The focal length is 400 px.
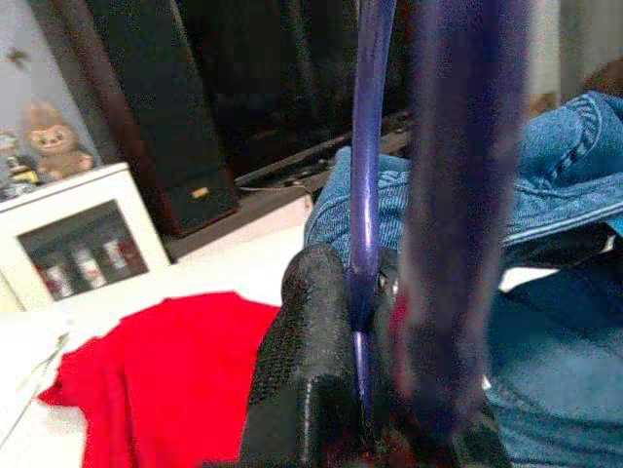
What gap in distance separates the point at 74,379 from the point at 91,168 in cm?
104.1

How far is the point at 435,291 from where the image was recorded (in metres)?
0.060

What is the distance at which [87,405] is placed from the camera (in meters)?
0.373

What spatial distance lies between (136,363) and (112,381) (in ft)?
0.086

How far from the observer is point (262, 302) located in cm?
52.1

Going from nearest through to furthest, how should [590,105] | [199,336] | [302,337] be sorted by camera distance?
[302,337] → [590,105] → [199,336]

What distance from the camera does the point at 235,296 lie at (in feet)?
1.702

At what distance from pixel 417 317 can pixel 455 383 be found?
0.013 m

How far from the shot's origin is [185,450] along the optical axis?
0.958 ft

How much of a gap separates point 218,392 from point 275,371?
31.8 cm

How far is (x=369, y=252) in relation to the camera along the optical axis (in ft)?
0.258

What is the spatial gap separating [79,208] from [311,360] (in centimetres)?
114.6

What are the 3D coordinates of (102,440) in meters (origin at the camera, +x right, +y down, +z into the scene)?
(-0.174, 0.169, 0.328)

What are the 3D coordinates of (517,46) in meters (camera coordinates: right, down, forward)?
(0.028, -0.026, 0.052)

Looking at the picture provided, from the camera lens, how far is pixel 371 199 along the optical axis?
81 millimetres

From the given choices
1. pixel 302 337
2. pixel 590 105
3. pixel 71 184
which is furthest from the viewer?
pixel 71 184

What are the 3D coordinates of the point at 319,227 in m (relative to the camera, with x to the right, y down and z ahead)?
(0.003, -0.003, 0.126)

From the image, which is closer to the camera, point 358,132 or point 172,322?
point 358,132

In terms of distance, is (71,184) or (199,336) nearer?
(199,336)

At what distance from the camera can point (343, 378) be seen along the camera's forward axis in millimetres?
62

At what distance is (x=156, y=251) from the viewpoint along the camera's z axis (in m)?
1.154

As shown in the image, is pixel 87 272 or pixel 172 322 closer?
pixel 172 322

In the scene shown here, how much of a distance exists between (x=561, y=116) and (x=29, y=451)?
0.487 meters
